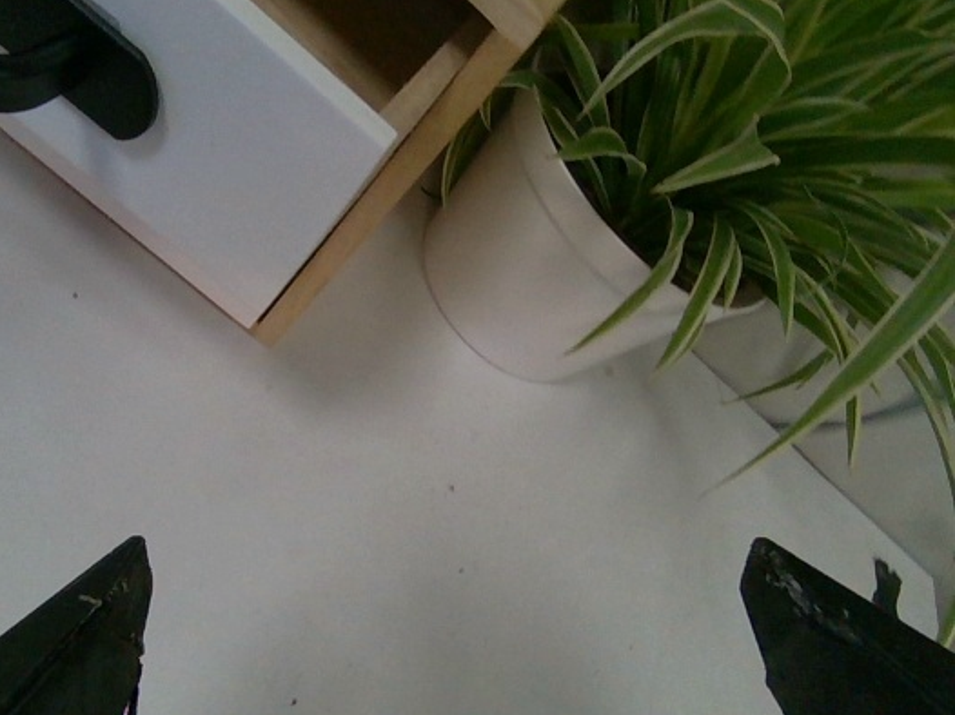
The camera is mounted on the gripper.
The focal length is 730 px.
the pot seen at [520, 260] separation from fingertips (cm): 30
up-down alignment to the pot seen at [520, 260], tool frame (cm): 6 down
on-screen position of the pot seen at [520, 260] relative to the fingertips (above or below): above
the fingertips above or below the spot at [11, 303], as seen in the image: below
